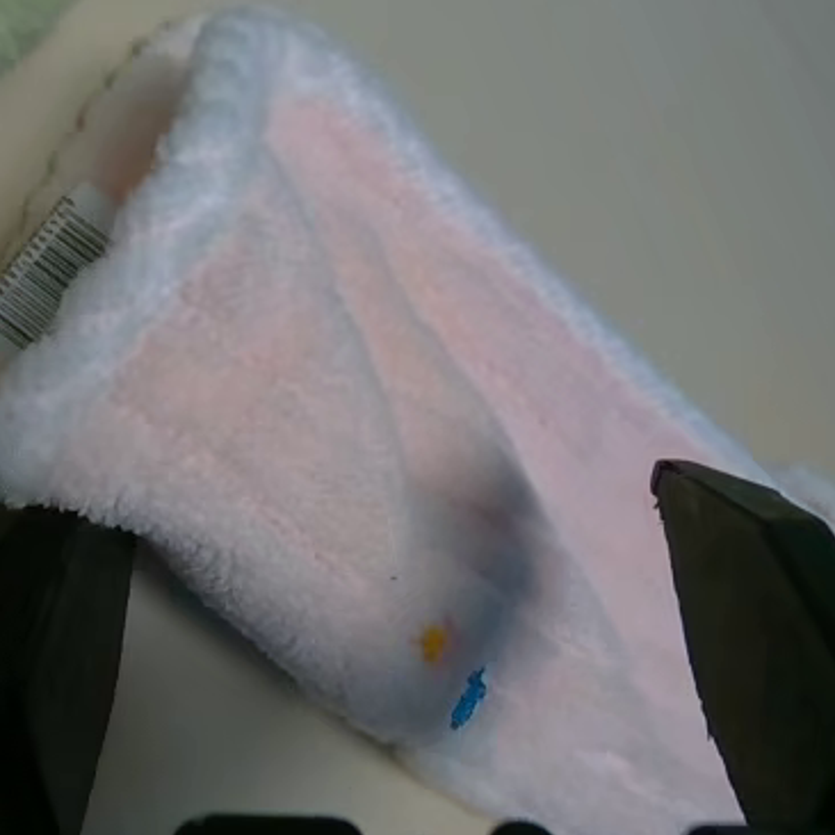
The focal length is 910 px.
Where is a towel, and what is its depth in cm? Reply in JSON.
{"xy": [318, 377], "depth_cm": 12.1}
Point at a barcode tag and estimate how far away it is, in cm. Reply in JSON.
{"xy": [12, 318], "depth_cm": 11.8}
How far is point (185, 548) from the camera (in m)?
0.111
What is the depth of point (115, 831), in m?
0.120
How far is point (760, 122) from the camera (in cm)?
36.7
